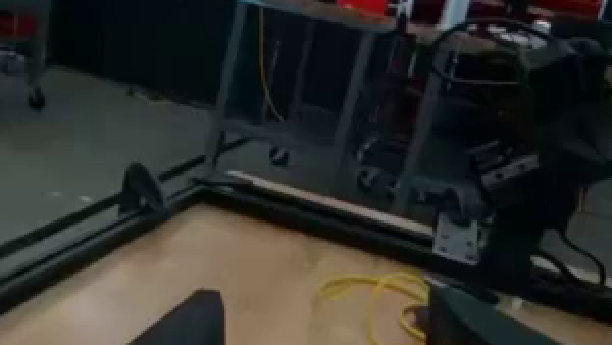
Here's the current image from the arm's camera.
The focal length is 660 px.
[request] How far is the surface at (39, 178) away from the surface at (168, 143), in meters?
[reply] Approximately 1.048 m
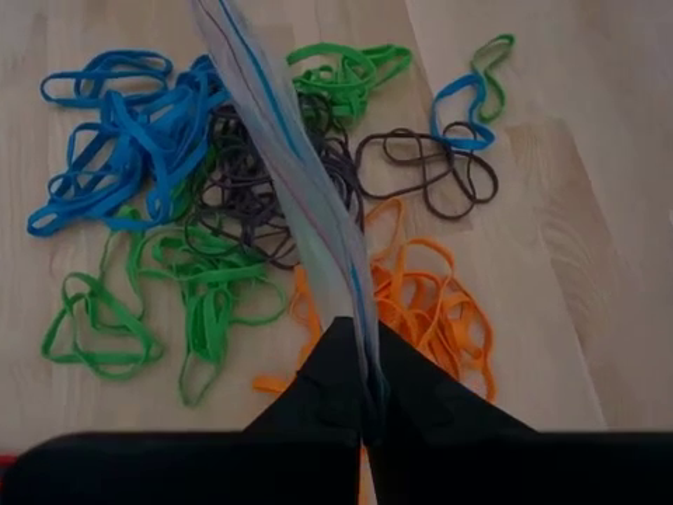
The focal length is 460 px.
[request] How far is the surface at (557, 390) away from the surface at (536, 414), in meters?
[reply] Approximately 0.019 m
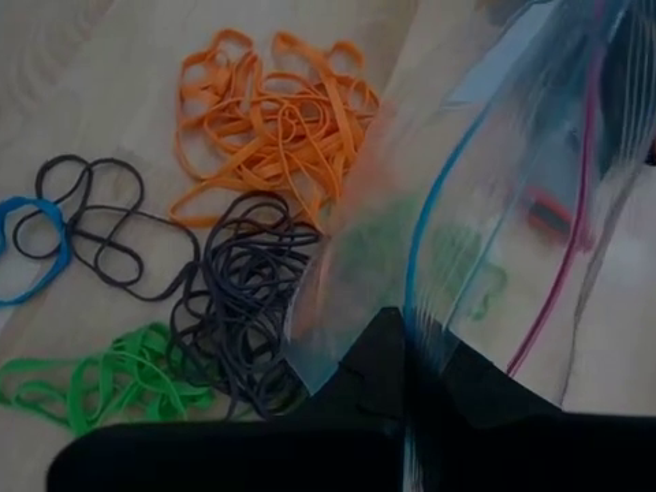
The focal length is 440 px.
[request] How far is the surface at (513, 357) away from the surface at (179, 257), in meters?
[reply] Approximately 0.228 m
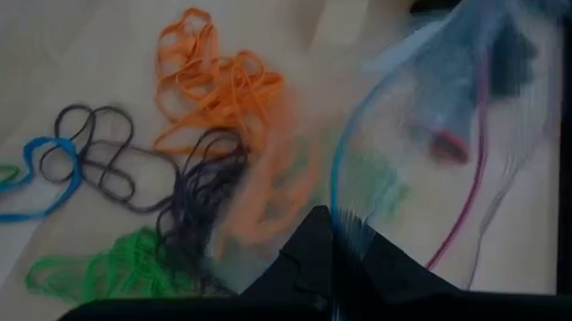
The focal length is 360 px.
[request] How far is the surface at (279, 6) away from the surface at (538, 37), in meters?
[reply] Approximately 0.384 m
